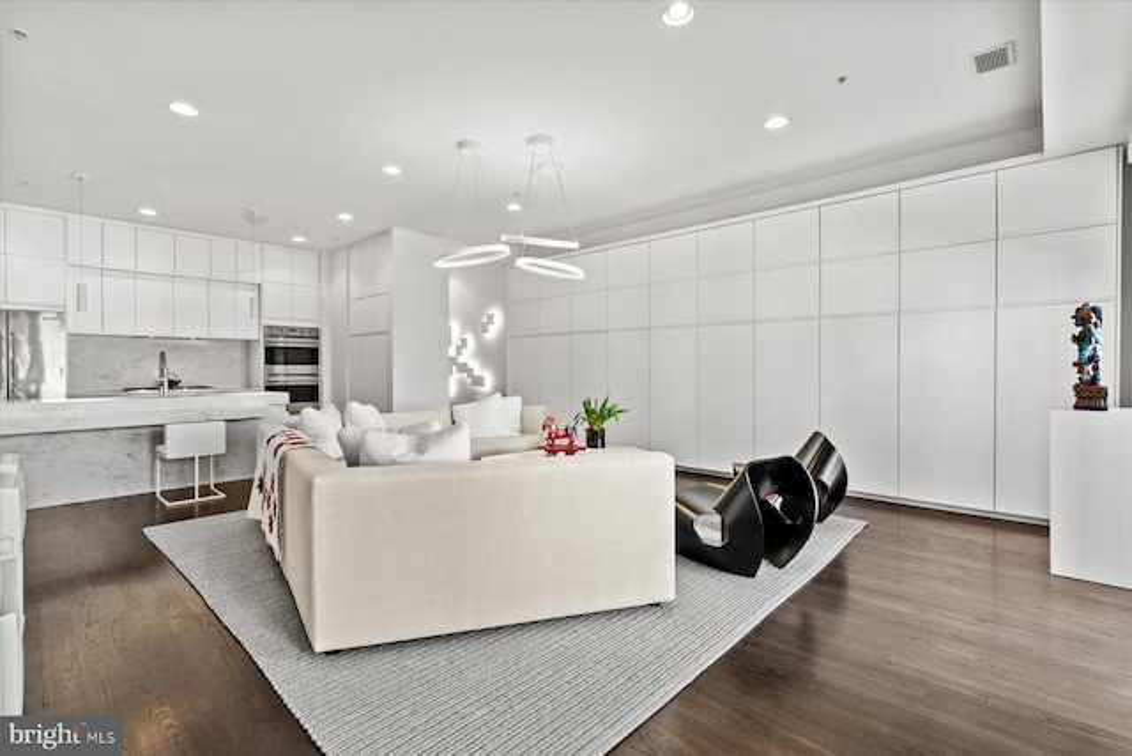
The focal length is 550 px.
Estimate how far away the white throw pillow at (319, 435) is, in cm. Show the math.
Opposite edges: (333, 408), (333, 458)
Real size ≈ 33.7 cm
Size in the image = 458 - 408 = 50 px
Depth = focal length * real size / size in the image = 550 * 33.7 / 50 = 370.7 cm
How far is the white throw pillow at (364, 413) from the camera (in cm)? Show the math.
Opposite edges: (342, 413), (384, 420)
Real size ≈ 32.9 cm
Size in the image = sqrt((384 - 342)^2 + (420 - 413)^2) = 43 px
Depth = focal length * real size / size in the image = 550 * 32.9 / 43 = 420.8 cm
